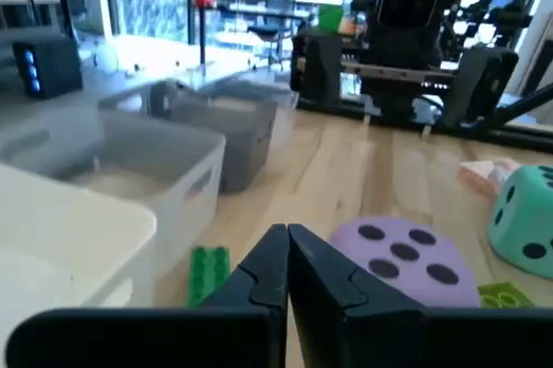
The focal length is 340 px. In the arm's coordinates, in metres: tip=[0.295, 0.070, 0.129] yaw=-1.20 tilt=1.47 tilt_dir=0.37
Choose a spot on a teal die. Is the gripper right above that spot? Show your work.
Teal die: at (542, 223)
Going straight down, the gripper lands: below the image
Offset right in the image ≈ 0.239 m
Offset up in the image ≈ 0.156 m
Image right, in the arm's axes = (cos(yaw), sin(yaw)) = (cos(-1.20), sin(-1.20)) = (0.362, -0.932)
Image up, in the arm's axes = (-sin(yaw), cos(yaw)) = (0.932, 0.362)
Move = offset right · image right + offset up · image up = 0.239 · (0.362, -0.932) + 0.156 · (0.932, 0.362) = (0.232, -0.166) m
Goal = tip + move = (0.295, 0.070) + (0.232, -0.166) = (0.527, -0.096) m
Distance to move = √(0.232² + (-0.166)²) = 0.285 m
Lined up (within 0.02 m)? 0.285 ≥ 0.02, so no
